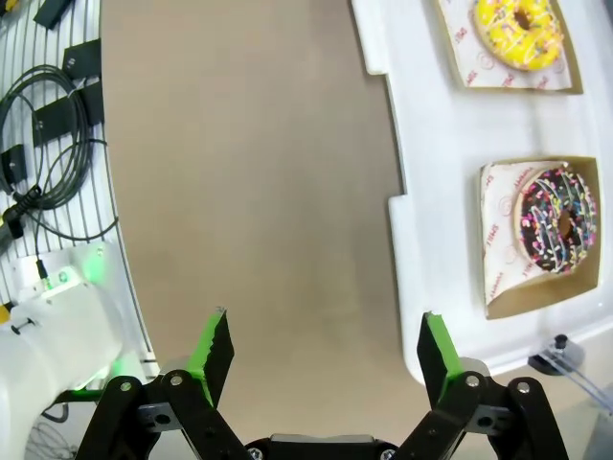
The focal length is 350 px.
Looking at this photo, is the surface at (373,79) farther from the camera than the surface at (70,366)? Answer yes or no.
Answer: no
Less than 6 cm between the lens and the surface at (205,382)? Answer yes or no.
Answer: no
Tell me the distance from the viewpoint to the surface at (255,107). [centimeters] Leave out the unit.
Answer: 27.6
Could you tell me how far apart the surface at (205,382) and the surface at (155,370) really are, in centimeters? Leave out the unit.
Answer: 45.9
Tell me how far into the scene the surface at (83,205) sits, measured from the camera. [centimeters] Leave out the unit.
Answer: 43.9
